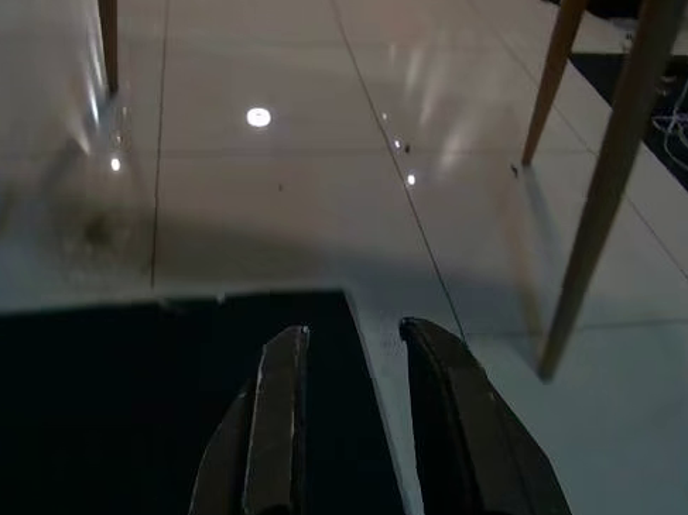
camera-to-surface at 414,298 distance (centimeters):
105
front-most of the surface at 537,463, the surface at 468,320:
surface at 537,463
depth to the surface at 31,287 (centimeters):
93
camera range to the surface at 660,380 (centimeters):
101
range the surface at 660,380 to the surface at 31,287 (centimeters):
107
